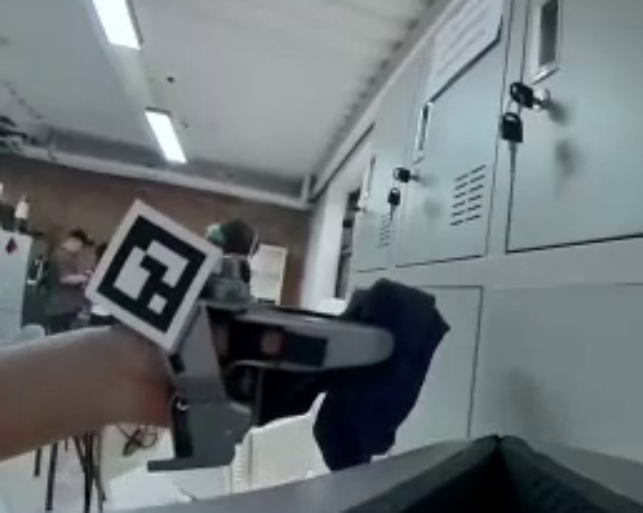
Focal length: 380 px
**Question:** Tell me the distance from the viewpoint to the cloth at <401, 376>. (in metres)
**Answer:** about 0.260 metres

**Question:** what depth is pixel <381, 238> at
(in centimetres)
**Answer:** about 70.4 centimetres

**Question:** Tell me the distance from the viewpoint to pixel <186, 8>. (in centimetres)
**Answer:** about 235.2 centimetres

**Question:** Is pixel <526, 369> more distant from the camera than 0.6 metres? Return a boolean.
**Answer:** false

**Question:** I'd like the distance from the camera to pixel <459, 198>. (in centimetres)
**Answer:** about 41.8 centimetres

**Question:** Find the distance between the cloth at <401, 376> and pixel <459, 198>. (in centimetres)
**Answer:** about 24.3 centimetres

